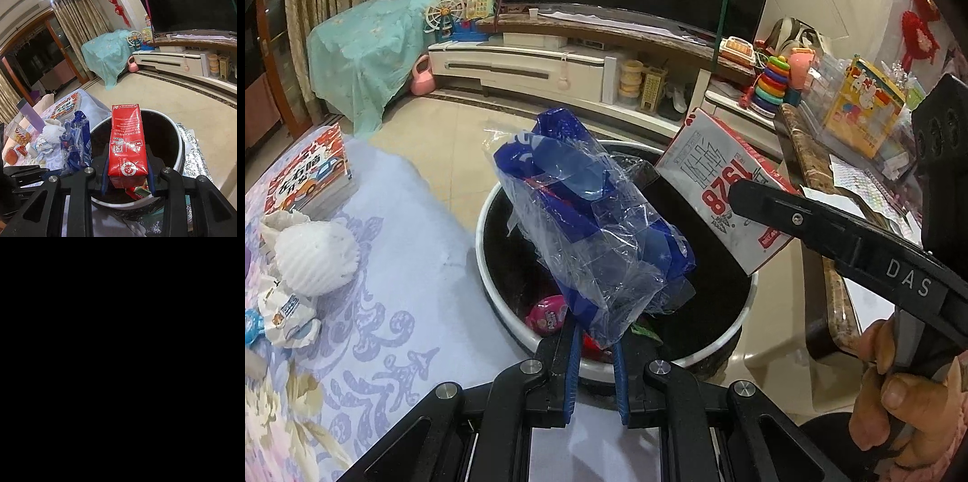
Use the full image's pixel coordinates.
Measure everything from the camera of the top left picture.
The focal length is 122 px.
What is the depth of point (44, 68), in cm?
284.4
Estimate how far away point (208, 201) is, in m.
0.04
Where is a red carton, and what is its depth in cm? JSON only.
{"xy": [126, 138], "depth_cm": 10.8}
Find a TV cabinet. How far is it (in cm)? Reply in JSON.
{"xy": [173, 59], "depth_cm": 106.9}
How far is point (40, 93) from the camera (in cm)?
312.1
